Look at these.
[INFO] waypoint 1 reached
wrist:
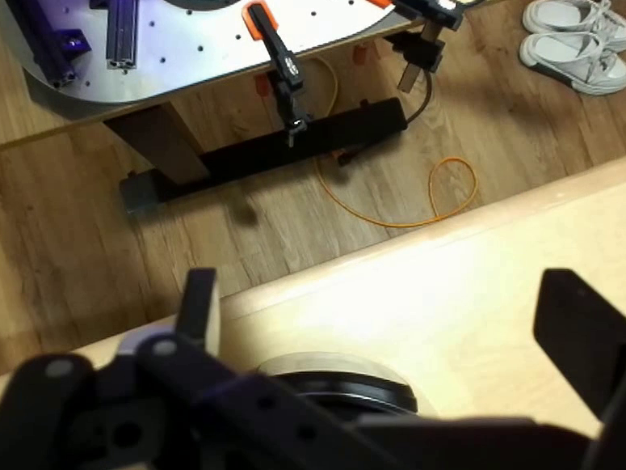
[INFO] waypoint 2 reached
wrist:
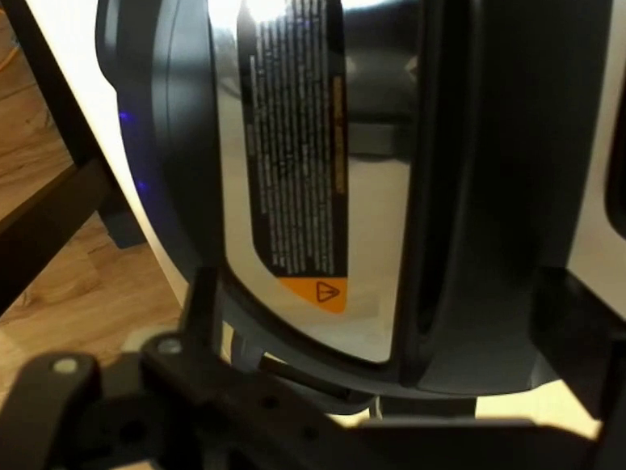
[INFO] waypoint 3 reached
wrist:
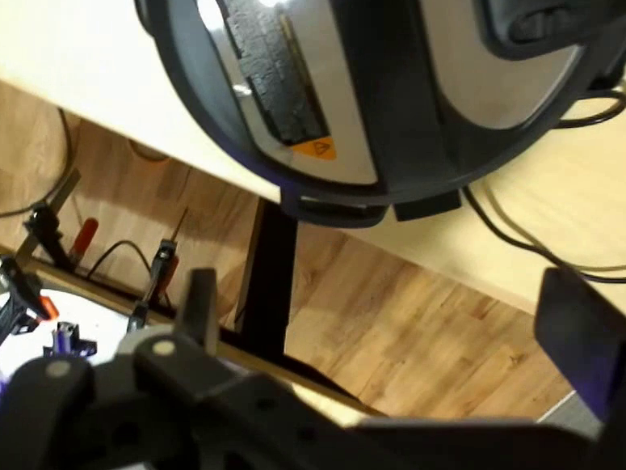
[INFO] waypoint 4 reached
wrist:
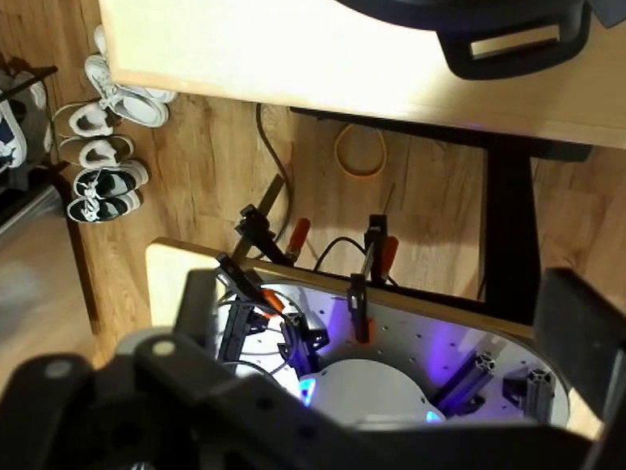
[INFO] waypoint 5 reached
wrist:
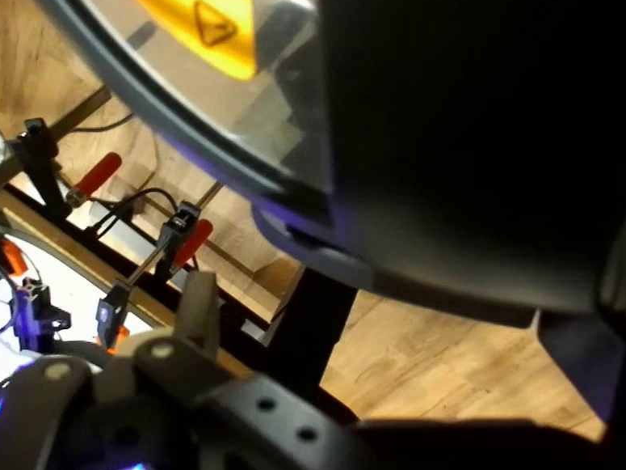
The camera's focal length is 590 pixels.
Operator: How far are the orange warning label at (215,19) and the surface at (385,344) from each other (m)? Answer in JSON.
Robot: {"estimate_m": 1.63}
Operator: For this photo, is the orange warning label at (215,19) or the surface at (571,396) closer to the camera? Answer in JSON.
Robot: {"estimate": "orange warning label at (215,19)"}
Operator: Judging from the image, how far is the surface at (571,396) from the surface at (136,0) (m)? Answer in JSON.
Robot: {"estimate_m": 1.69}
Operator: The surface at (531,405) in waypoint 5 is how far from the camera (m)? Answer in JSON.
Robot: {"estimate_m": 1.64}
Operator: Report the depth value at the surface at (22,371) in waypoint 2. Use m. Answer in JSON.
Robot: {"estimate_m": 0.10}
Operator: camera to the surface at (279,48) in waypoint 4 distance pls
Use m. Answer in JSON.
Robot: {"estimate_m": 0.62}
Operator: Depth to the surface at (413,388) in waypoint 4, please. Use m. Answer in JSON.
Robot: {"estimate_m": 0.73}
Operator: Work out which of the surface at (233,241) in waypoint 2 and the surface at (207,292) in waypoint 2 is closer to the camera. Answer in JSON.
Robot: {"estimate": "surface at (207,292) in waypoint 2"}
